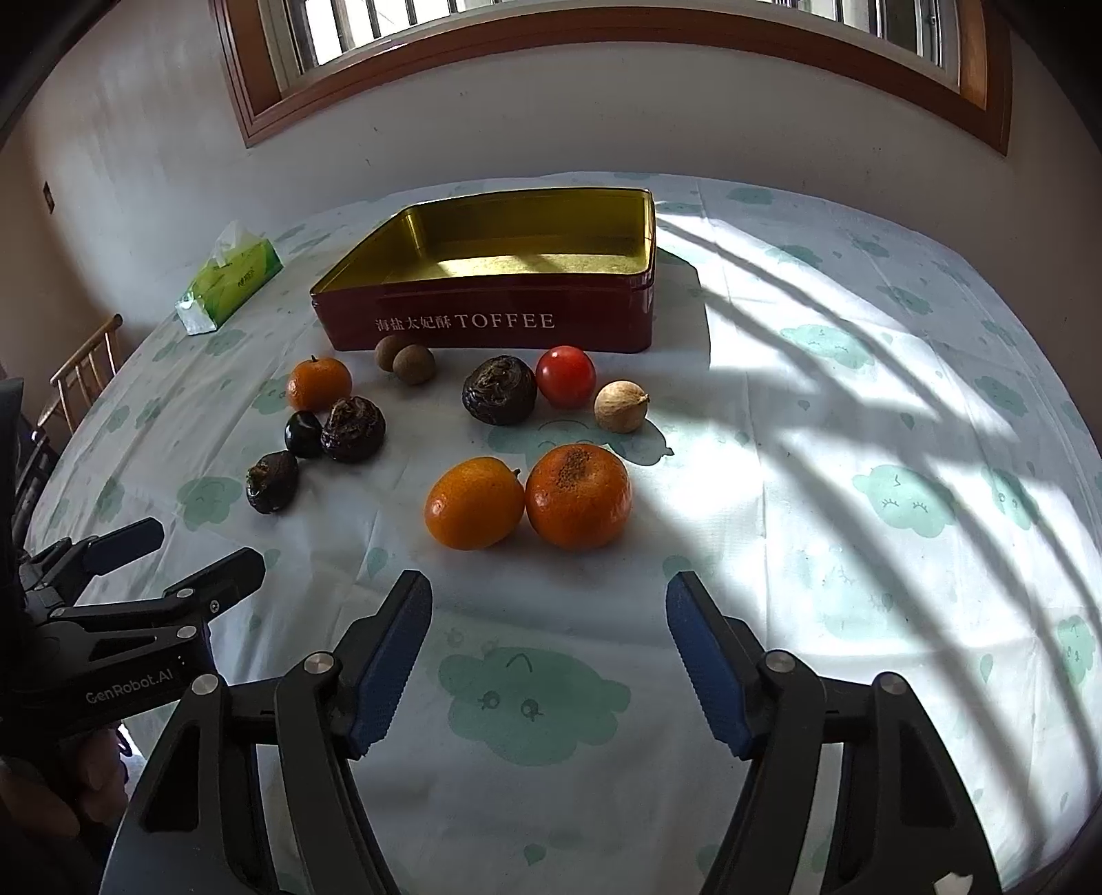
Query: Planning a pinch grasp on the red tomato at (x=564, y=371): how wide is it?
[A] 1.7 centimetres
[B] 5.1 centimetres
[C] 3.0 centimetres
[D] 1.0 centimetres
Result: C
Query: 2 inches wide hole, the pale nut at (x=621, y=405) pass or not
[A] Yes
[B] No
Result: A
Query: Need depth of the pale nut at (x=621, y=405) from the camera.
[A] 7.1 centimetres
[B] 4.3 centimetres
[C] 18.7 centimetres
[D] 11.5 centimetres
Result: C
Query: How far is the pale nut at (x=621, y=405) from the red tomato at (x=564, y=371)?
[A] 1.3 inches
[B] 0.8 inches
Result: A
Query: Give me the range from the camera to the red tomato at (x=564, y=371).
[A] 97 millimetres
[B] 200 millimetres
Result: B
